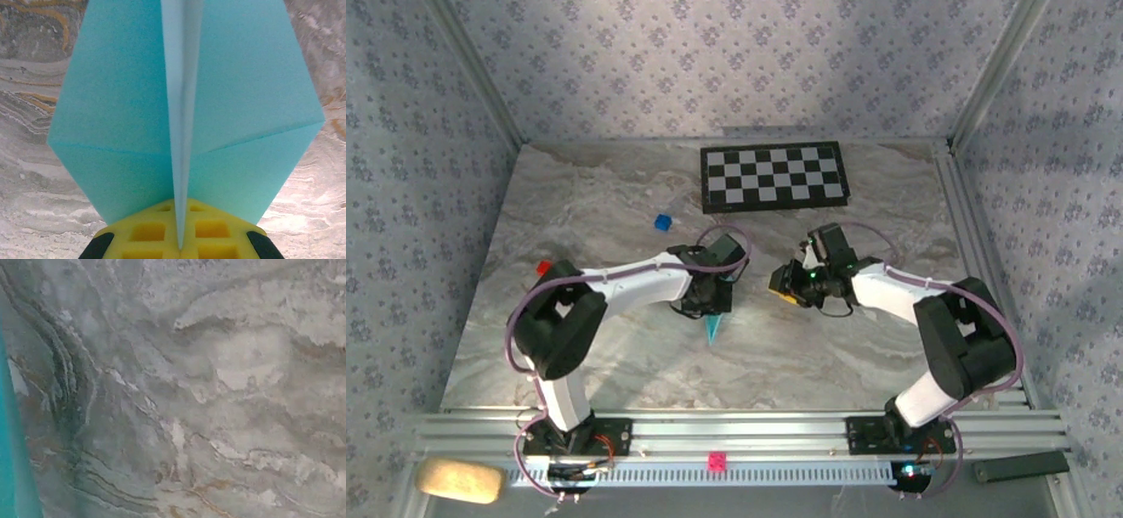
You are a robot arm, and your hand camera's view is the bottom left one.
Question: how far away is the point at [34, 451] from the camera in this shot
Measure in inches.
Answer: ~8.5 inches.

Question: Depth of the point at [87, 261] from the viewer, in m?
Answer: ~0.161 metres.

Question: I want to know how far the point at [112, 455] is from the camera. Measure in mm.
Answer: ~171 millimetres.

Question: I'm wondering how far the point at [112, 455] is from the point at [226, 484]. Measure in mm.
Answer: ~55 millimetres.

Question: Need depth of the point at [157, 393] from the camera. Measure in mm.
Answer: ~147 millimetres.

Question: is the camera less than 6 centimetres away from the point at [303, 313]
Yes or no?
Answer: No.

